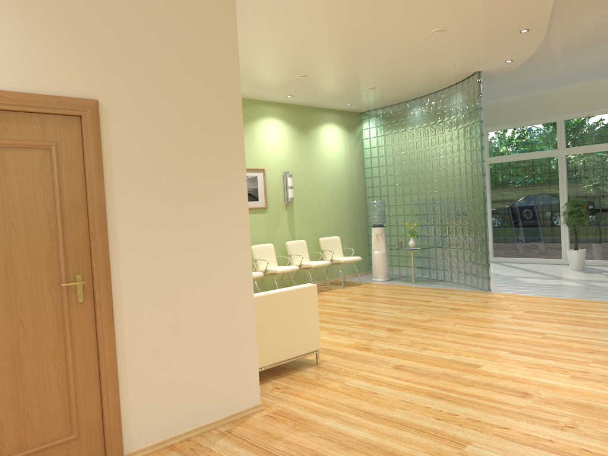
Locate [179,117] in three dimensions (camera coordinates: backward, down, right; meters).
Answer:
(-3.38, -0.71, -0.80)

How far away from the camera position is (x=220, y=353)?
3571 mm

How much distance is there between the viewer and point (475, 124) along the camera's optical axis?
8150 millimetres

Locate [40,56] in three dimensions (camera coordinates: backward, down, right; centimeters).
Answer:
(-281, -92, -141)

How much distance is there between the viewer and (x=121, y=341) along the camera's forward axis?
10.2ft

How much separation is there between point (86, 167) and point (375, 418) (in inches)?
95.0

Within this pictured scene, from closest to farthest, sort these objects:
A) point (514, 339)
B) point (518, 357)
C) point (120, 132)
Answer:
point (120, 132)
point (518, 357)
point (514, 339)

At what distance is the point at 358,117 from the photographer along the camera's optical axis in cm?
1084

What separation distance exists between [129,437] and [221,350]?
778 millimetres

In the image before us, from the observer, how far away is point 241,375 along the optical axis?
3687mm

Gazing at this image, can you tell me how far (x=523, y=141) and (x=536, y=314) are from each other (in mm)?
5890

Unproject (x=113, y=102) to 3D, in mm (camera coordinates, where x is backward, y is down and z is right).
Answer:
(-3085, -736, -1118)

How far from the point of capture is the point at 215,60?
3.58 metres

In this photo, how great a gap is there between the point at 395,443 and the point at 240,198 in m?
1.88

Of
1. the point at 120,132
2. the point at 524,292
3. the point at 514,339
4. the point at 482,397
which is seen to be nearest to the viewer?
the point at 120,132

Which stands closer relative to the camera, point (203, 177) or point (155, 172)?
point (155, 172)

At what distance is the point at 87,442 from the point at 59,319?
0.73m

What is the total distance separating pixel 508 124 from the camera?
37.2 feet

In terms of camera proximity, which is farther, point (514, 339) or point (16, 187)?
point (514, 339)

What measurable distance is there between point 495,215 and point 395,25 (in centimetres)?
712

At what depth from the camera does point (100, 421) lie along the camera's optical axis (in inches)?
119

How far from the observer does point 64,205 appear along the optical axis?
2.90 metres

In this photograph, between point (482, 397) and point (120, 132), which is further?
point (482, 397)
